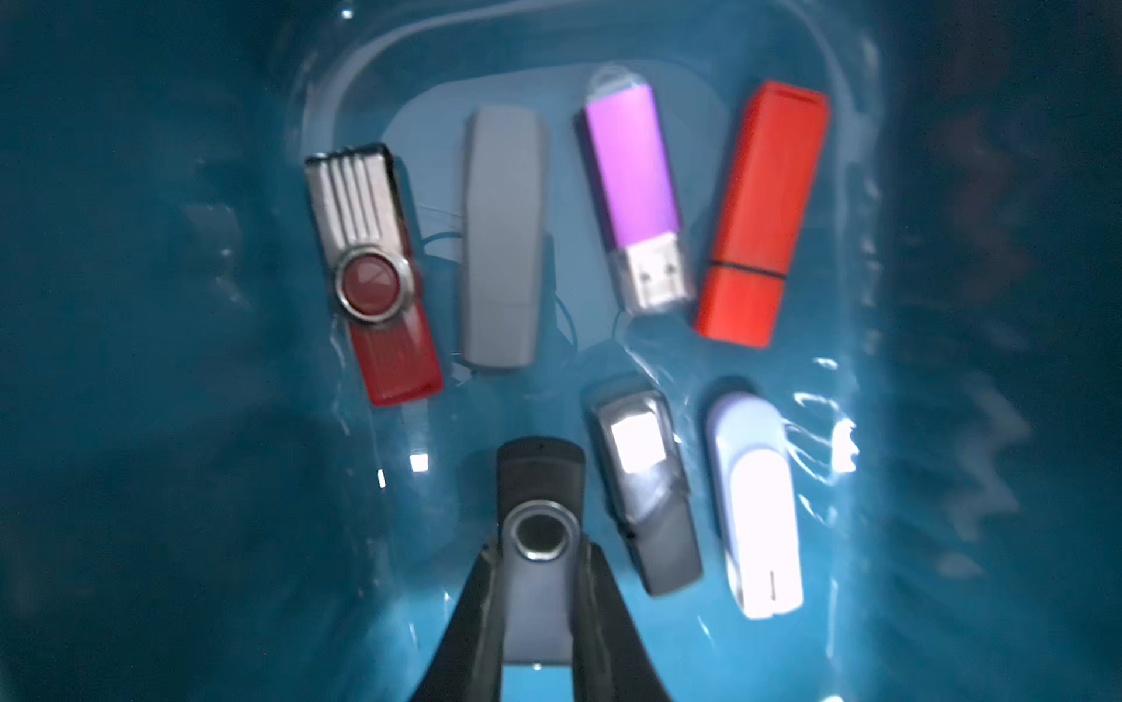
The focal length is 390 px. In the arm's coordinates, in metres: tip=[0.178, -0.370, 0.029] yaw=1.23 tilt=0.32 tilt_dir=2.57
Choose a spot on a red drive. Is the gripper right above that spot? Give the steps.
Red drive: at (781, 137)
Going straight down, the gripper lands at: (550, 565)
Gap right in the picture ≈ 0.052 m
Gap up in the picture ≈ 0.094 m
Picture right, in the arm's axes = (cos(yaw), sin(yaw)) = (cos(1.23), sin(1.23)) = (0.334, 0.942)
Picture up, in the arm's axes = (-sin(yaw), cos(yaw)) = (-0.942, 0.334)
Move = gap right * picture right + gap up * picture up = 0.052 * (0.334, 0.942) + 0.094 * (-0.942, 0.334) = (-0.071, 0.080) m
Target = tip + move = (0.178, -0.370) + (-0.071, 0.080) = (0.107, -0.290) m
Length of the move = sqrt((-0.071)^2 + 0.080^2) = 0.107 m
Lined up (within 0.02 m)? 0.107 >= 0.02, so no
